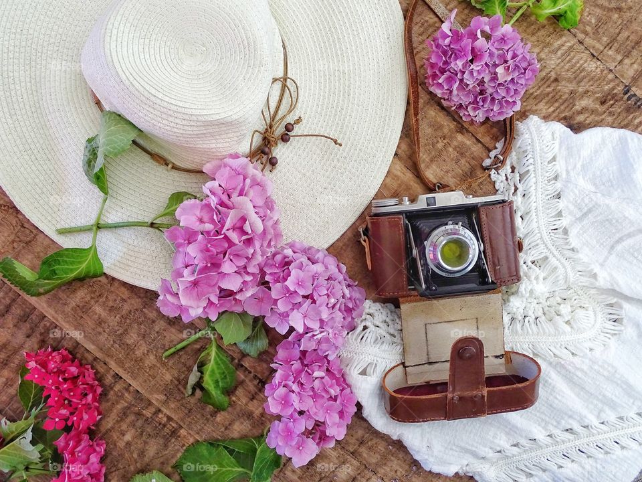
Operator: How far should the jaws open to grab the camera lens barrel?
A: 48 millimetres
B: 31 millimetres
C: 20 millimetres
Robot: A
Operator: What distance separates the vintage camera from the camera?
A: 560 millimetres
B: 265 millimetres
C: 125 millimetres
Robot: A
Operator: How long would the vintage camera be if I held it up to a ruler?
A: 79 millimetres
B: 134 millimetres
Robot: B
